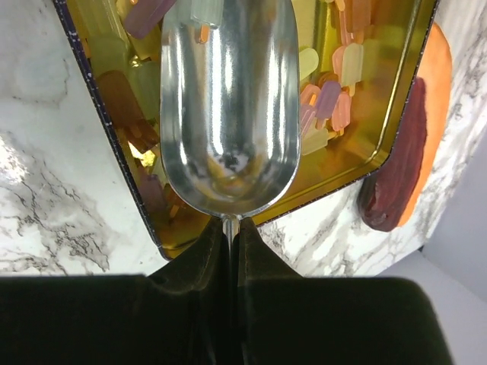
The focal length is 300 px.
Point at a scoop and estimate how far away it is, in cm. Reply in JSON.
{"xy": [230, 144], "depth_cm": 12.0}
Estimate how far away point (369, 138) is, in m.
0.222
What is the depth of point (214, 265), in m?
0.084
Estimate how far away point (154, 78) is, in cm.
14.4
